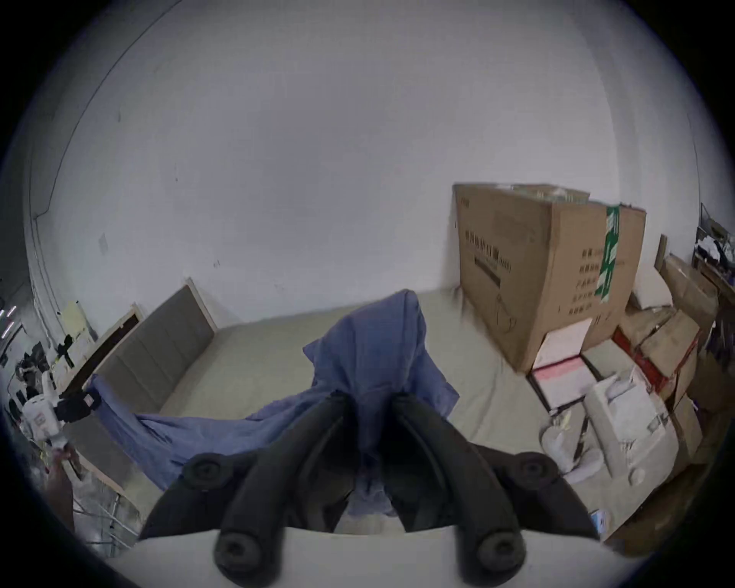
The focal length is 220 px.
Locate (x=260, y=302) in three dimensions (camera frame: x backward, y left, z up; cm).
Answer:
(-112.5, 60.0, -4.8)

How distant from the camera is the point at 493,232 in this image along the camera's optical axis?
0.609 m

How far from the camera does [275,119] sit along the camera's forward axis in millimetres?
687

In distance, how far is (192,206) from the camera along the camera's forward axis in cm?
84.4

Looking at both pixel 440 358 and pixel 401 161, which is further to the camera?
pixel 401 161

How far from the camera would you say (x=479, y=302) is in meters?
0.824

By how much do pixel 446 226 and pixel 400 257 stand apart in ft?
0.856

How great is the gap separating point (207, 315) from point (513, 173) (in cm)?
190.0

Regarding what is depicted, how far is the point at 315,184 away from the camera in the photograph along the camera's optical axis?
0.844 m

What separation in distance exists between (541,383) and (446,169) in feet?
2.912

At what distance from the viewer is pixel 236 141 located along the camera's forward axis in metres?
0.717

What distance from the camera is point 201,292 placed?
1092mm

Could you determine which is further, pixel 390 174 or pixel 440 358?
pixel 390 174

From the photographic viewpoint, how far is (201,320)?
108.2cm

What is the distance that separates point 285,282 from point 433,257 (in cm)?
75.2

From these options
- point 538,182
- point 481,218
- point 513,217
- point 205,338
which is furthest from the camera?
point 205,338

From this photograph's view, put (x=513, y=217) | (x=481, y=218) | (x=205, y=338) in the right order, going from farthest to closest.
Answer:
(x=205, y=338), (x=481, y=218), (x=513, y=217)

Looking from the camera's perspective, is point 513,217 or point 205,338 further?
point 205,338

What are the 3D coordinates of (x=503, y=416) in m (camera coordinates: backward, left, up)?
(-0.441, -0.358, -0.322)

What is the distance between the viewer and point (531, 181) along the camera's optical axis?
0.789m

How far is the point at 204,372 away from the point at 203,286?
52.5 centimetres

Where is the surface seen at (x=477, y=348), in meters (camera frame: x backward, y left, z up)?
(-0.678, -0.380, -0.187)

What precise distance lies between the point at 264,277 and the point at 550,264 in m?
1.168
